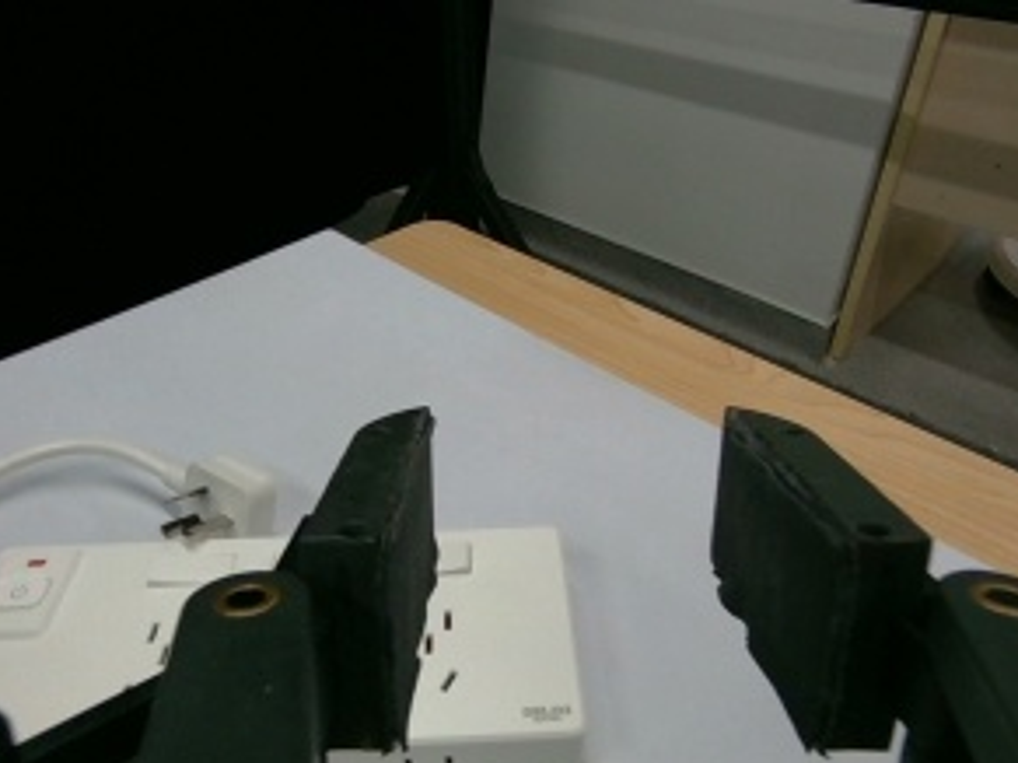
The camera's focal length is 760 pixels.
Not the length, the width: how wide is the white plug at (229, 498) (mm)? 31 mm
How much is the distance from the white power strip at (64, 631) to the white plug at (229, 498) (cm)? 7 cm
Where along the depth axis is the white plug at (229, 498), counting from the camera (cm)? 30 cm
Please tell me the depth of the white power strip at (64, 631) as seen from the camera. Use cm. 26 cm
